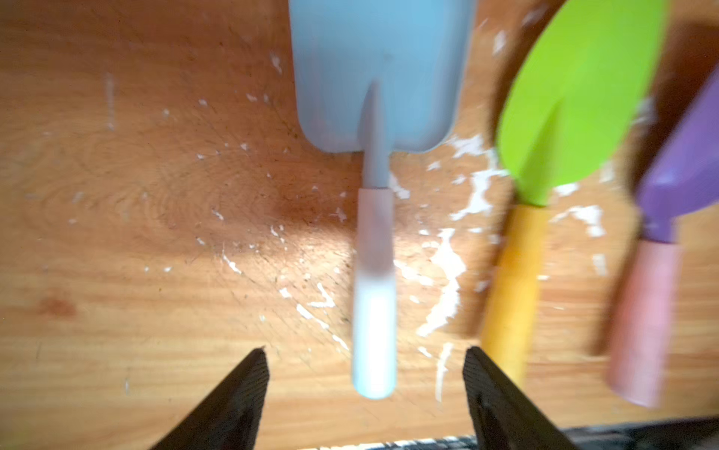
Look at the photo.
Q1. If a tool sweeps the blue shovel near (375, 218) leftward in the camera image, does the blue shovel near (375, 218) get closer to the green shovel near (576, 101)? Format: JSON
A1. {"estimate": "no"}

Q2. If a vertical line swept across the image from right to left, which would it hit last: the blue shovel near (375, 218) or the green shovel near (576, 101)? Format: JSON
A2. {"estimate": "the blue shovel"}

